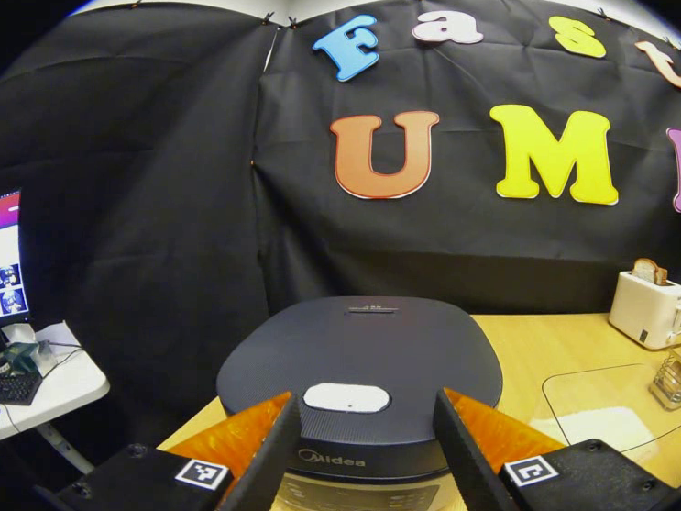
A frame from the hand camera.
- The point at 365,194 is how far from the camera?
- 776 mm
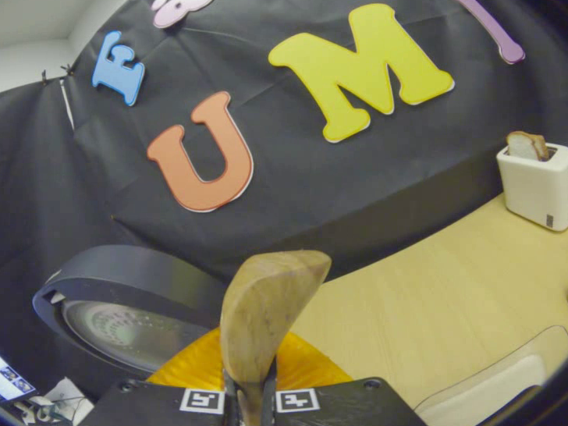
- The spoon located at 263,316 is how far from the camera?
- 81 mm
